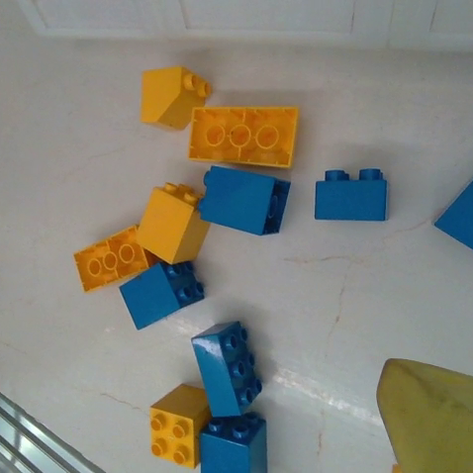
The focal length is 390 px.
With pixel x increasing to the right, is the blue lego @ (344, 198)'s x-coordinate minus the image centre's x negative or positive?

Positive

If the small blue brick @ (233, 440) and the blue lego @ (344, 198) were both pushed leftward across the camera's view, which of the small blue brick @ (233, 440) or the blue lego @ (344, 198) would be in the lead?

The small blue brick

